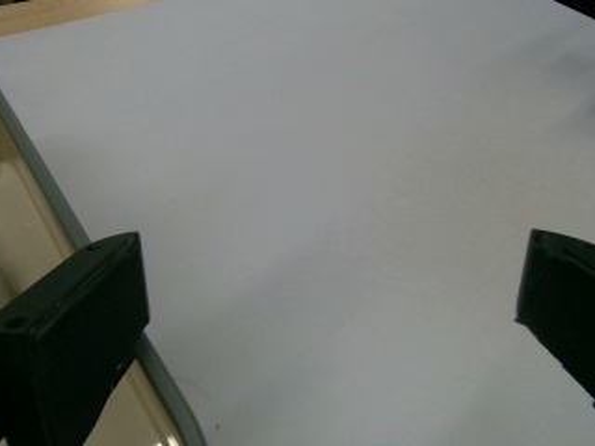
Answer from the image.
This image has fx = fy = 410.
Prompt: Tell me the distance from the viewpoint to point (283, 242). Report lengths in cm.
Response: It's about 23.5 centimeters away.

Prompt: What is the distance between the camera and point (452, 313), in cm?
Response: Roughly 22.0 centimeters from the viewpoint.

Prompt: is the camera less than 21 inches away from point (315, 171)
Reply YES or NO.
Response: YES

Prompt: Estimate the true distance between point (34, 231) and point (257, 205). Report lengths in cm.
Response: They're about 12.3 centimeters apart.

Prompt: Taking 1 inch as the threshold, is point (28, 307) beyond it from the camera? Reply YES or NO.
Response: YES

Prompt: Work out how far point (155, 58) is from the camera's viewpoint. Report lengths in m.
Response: About 0.332 meters from the camera.

